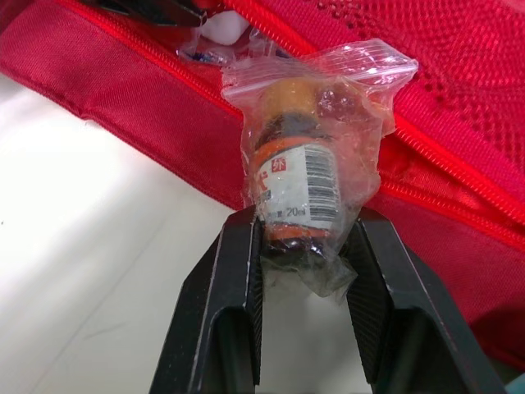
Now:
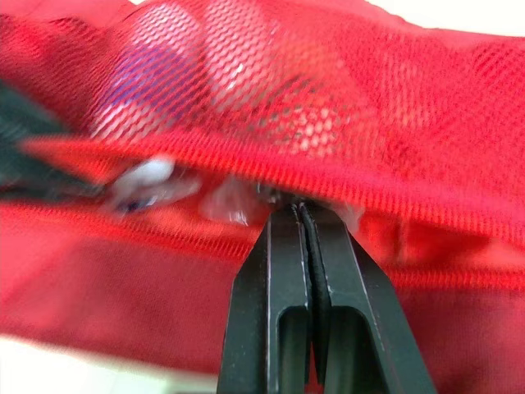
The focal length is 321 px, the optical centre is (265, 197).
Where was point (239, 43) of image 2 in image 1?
out of view
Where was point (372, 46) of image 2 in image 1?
out of view
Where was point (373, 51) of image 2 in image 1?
out of view
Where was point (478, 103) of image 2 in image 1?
out of view
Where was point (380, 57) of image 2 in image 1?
out of view
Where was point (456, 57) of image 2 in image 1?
out of view
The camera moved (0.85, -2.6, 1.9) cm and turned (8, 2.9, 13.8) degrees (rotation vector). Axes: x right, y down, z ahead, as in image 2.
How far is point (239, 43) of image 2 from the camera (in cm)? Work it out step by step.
Same point in image 1: out of view, so can't triangulate
Depth ≈ 10.0 cm
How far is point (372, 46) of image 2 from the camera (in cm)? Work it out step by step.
Same point in image 1: out of view, so can't triangulate
Depth ≈ 11.2 cm
